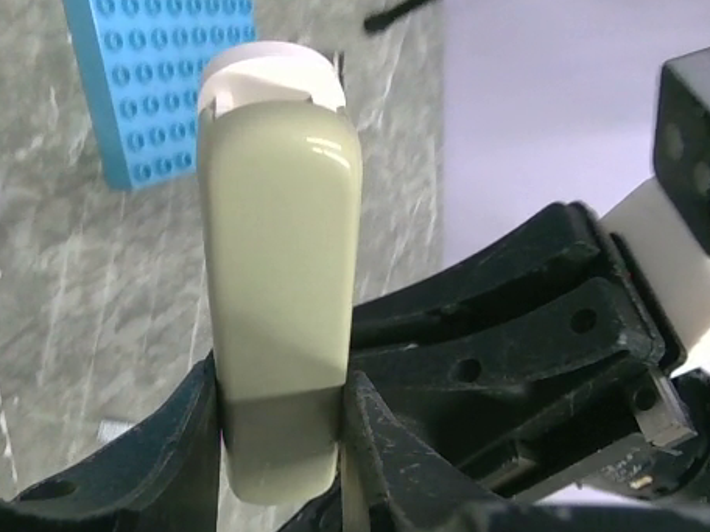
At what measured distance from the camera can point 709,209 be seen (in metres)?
0.16

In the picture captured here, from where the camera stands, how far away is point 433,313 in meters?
0.19

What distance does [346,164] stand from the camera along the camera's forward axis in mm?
99

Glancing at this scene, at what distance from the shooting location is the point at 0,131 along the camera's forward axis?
265 millimetres

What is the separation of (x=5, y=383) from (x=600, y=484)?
255 millimetres

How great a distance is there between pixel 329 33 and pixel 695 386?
40.3 cm

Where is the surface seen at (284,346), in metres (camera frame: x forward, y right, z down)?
(0.120, -0.014, 0.016)

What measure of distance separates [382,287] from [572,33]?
36.4 centimetres

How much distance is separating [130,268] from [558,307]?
247 millimetres

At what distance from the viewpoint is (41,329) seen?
286 millimetres

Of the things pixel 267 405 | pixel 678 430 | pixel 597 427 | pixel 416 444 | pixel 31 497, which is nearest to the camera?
pixel 31 497

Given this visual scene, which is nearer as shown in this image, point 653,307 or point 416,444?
point 416,444

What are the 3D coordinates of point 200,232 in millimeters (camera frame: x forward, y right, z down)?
(385, -99, -21)

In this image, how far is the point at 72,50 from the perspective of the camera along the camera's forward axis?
297mm

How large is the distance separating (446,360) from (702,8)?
0.65m

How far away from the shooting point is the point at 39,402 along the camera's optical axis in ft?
0.94

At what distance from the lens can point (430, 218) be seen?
745 mm

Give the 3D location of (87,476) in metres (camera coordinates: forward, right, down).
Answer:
(0.076, -0.035, 0.028)

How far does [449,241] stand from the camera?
811mm

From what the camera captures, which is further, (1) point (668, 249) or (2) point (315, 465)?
(1) point (668, 249)

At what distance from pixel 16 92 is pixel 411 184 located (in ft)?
1.54

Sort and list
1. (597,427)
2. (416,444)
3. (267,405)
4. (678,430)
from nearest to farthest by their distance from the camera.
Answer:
(416,444), (267,405), (678,430), (597,427)
